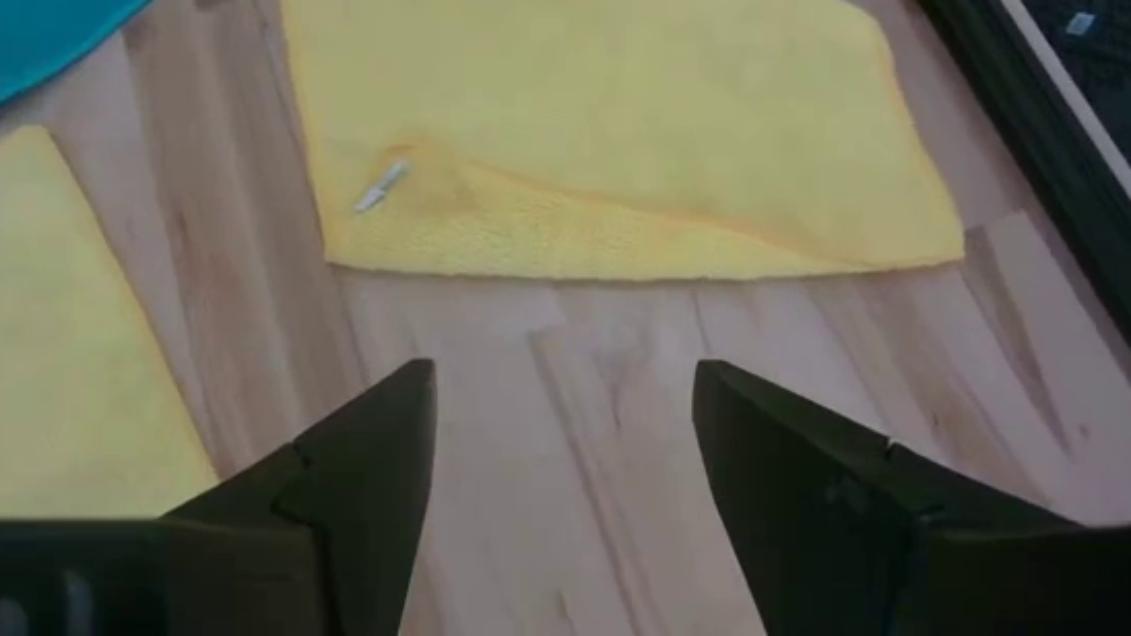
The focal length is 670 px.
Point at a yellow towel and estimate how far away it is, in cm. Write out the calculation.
Pixel: (634, 110)
Endpoints: (296, 85), (894, 85)
Apparent size = 894 - 296 = 598 px
True size ≈ 30.4 cm
Depth = focal length * true size / apparent size = 670 * 30.4 / 598 = 34.1 cm
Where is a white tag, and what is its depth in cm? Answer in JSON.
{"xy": [1084, 19], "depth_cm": 61.1}
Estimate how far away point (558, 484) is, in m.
0.296
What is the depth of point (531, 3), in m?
0.356
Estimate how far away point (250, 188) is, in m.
0.342
